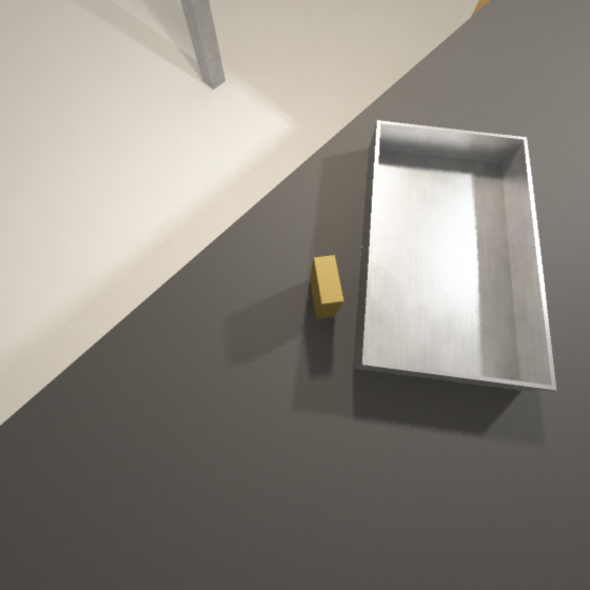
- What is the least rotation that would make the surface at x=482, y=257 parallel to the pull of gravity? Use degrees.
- roughly 90°
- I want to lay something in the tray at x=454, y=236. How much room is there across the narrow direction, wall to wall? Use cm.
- roughly 18.5 centimetres
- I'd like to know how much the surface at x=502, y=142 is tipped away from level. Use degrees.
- roughly 89°
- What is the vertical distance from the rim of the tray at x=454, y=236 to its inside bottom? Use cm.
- roughly 4.4 centimetres
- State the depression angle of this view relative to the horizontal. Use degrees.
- roughly 72°
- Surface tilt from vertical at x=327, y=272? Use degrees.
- roughly 90°
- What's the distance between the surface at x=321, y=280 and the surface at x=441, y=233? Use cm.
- roughly 19.8 centimetres
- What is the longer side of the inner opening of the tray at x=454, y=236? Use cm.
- roughly 30.7 centimetres
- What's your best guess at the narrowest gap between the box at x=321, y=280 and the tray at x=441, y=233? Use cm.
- roughly 2.6 centimetres
